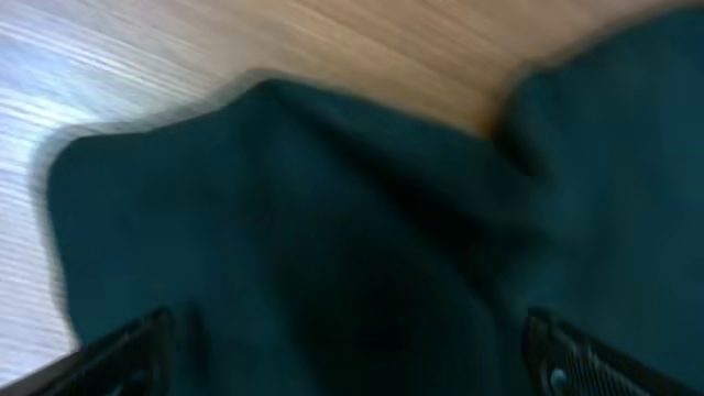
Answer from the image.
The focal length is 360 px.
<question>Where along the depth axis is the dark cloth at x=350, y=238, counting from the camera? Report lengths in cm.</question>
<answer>15.1 centimeters</answer>
